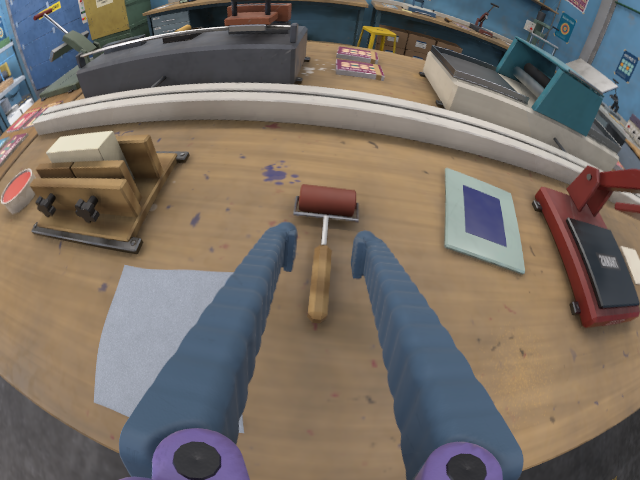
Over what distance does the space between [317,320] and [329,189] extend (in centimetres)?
18.5

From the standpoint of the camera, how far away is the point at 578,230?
1.280 feet

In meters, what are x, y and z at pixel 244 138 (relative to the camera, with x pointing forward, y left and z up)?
(0.515, 0.149, 0.200)

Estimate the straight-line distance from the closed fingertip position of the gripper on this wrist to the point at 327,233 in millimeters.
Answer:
70

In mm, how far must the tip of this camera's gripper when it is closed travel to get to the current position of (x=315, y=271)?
42

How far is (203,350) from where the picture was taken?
0.079 metres

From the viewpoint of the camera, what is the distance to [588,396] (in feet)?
0.832

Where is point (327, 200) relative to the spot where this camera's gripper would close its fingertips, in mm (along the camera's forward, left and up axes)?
(85, -6, 65)

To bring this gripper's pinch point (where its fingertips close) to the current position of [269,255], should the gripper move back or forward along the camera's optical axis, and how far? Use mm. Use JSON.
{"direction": "back", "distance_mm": 106}

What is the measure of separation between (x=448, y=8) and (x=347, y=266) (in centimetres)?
389.6

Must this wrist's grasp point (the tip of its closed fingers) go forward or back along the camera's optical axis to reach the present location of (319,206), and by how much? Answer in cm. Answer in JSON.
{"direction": "forward", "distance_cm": 8.9}

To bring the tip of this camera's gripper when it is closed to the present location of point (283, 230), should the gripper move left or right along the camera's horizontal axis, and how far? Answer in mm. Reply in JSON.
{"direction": "left", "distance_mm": 42}

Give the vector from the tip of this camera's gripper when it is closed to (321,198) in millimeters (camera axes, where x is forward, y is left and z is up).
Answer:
(84, 3, 68)

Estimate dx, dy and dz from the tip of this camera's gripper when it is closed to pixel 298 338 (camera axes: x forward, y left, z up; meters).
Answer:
(0.005, 0.029, -0.103)

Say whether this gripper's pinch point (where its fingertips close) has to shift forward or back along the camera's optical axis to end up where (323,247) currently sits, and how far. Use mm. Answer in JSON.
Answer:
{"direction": "forward", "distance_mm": 47}

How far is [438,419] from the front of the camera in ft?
0.197

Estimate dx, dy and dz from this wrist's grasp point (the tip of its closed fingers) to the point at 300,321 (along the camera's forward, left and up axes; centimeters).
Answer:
(1.7, 2.8, -8.6)

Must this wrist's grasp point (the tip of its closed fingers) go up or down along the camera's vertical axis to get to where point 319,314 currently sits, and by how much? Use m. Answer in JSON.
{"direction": "down", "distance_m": 0.072}

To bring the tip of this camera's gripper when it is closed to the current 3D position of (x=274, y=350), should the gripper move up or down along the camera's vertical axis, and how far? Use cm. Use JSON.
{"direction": "down", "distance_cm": 11.5}

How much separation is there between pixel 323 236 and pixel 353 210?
0.063 m
